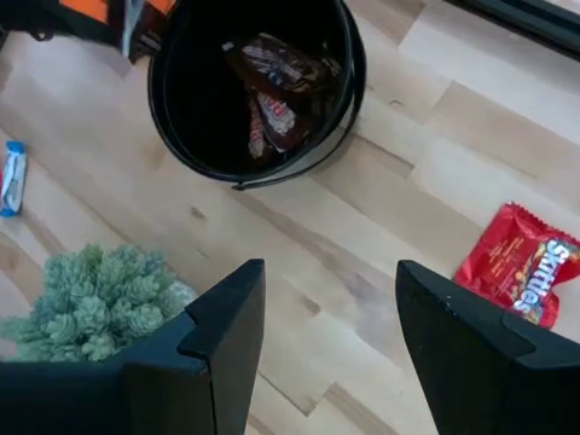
### Which image half, left or right, should the arm drop a lid in so it is on the other side from the red packet at 527,257?
left

### After the wrist spins the camera 360 degrees about its viewing axis, where does the black bucket at 199,108 appear, right or left?
left

